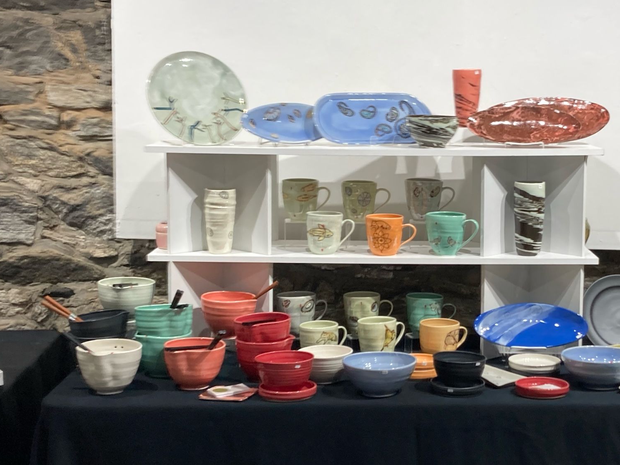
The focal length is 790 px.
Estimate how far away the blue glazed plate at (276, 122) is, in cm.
220.3
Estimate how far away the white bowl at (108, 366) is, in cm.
174.1
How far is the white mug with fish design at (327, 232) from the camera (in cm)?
211.9
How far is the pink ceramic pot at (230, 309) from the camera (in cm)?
204.7
